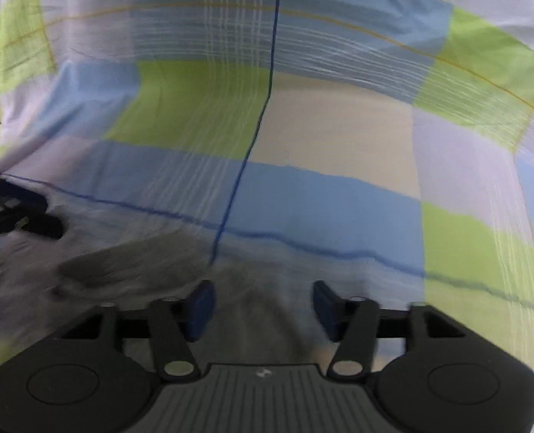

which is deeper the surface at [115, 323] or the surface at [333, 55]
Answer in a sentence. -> I'd go with the surface at [333, 55].
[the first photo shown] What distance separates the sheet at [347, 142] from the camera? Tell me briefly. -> Estimated at 0.254 meters.
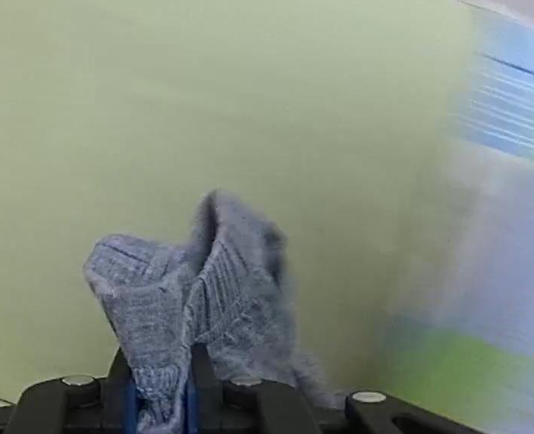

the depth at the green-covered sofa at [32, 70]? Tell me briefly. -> Roughly 0.417 meters from the viewpoint.
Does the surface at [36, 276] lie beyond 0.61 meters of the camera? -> No.
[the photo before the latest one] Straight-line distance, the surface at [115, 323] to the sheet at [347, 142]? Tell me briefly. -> Around 0.241 meters, point to point.
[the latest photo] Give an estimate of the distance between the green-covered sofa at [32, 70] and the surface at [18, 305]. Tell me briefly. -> Close to 0.210 meters.
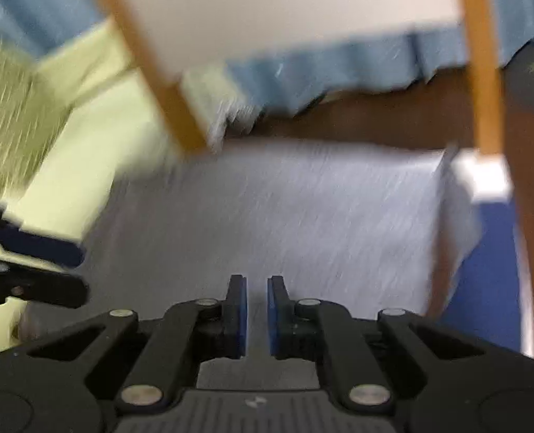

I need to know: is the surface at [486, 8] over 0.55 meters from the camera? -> No.
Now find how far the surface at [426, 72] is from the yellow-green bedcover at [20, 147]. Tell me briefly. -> Close to 1.214 meters.
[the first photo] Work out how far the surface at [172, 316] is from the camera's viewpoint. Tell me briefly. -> 0.079 meters or so.
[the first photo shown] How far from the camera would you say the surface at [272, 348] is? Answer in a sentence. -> The depth is 0.152 meters.
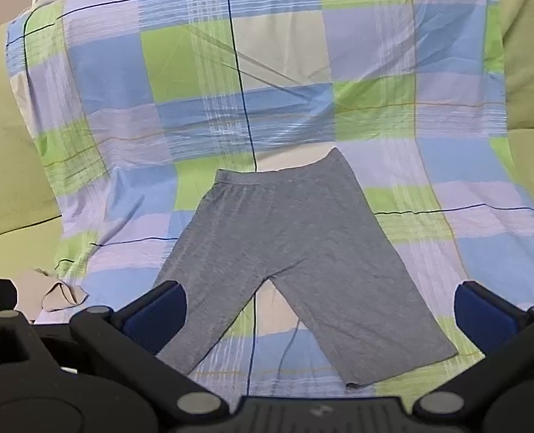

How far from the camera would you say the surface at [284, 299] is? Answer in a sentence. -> I'd say 0.597 meters.
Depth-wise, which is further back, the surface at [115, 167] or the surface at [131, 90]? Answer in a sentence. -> That's the surface at [115, 167].
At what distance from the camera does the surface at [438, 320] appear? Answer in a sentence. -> I'd estimate 0.509 meters.
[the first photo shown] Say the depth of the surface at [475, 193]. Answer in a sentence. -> That's 0.223 meters.
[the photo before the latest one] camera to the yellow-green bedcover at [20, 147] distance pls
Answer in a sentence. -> It's 0.788 meters away.
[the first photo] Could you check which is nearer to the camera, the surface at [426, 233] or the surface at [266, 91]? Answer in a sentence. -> The closer one is the surface at [426, 233].
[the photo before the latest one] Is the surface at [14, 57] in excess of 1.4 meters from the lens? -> No.
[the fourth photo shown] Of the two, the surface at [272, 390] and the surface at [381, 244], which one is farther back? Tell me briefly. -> The surface at [381, 244].
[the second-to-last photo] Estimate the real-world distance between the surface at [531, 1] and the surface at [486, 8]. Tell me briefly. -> Straight line: 1.041 meters.
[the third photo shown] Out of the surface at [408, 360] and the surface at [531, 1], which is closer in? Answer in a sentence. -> The surface at [408, 360] sits closer.
